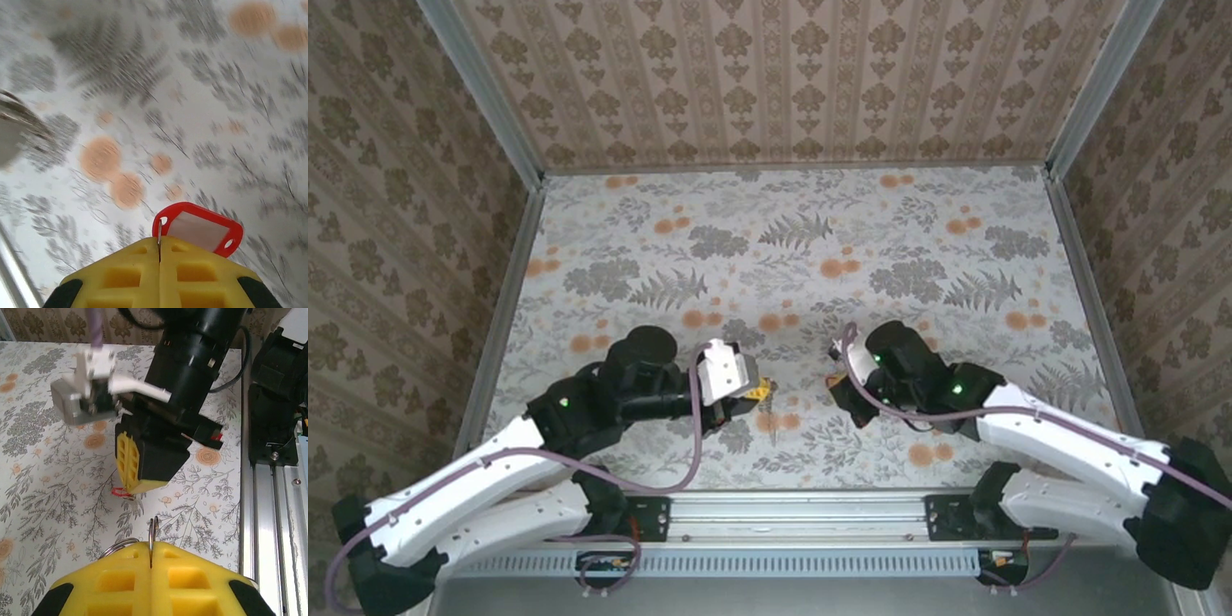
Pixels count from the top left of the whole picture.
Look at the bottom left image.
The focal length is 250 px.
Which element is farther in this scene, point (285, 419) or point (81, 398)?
point (285, 419)

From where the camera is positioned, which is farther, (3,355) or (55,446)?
(3,355)

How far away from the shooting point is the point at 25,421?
50.1cm

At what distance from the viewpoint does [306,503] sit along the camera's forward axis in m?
0.35

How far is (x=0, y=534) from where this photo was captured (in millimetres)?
352

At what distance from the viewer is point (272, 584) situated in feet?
0.97

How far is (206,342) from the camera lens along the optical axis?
197mm

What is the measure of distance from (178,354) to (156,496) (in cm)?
22.4

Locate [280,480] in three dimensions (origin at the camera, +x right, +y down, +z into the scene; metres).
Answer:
(0.190, 0.027, 0.380)

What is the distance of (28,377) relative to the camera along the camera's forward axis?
0.60 meters

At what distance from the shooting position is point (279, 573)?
0.30 meters

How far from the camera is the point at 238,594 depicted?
0.06 meters

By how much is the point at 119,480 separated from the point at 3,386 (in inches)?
16.36

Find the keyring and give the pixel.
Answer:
[154,529]

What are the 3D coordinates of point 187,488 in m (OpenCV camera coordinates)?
(0.050, 0.040, 0.382)

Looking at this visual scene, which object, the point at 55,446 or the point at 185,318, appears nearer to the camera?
the point at 185,318

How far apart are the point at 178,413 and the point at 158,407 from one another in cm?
2.2

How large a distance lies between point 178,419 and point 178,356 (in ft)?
0.18
